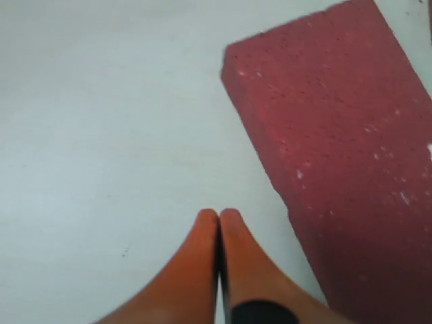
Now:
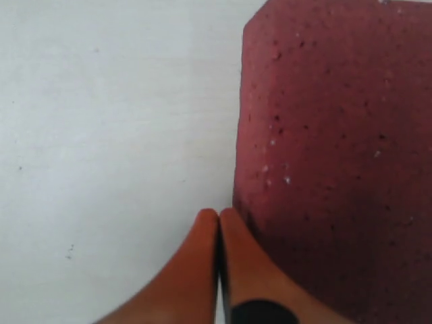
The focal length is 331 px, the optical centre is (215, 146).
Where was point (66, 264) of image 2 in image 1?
[118, 256]
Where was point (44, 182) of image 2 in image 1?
[117, 203]
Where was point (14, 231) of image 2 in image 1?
[94, 230]
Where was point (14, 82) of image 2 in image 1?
[115, 147]
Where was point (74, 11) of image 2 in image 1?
[152, 117]
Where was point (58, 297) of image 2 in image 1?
[108, 278]
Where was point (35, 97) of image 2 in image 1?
[123, 156]
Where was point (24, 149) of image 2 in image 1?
[111, 183]
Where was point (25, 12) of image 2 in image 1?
[128, 115]
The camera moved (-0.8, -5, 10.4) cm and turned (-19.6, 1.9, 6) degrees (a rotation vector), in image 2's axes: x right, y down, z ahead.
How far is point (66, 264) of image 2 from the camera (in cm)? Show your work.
Match in image 1: (118, 256)
Lens distortion: small
With the camera's turn undone = (118, 256) rotated by (19.6, -1.9, -6) degrees = (117, 149)
Parallax in y = 149 - 264 = -115 px
Pixels from centre = 149 - 146 = 3 px
Depth = (focal length * move down - pixels from centre * move ahead) / parallax = (331 * (-5) - 3 * 10.4) / (-115) = (-1655 - 31.2) / (-115) = -1686.2 / (-115) = 14.7 cm
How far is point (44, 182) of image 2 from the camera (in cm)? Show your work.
Match in image 1: (117, 203)
Lens distortion: small
With the camera's turn undone = (117, 203) rotated by (19.6, -1.9, -6) degrees = (106, 100)
Parallax in y = 100 - 182 = -82 px
Pixels from centre = 100 - 146 = -46 px
Depth = (focal length * move down - pixels from centre * move ahead) / parallax = (331 * (-5) - (-46) * 10.4) / (-82) = (-1655 - (-478.4)) / (-82) = -1176.6 / (-82) = 14.3 cm
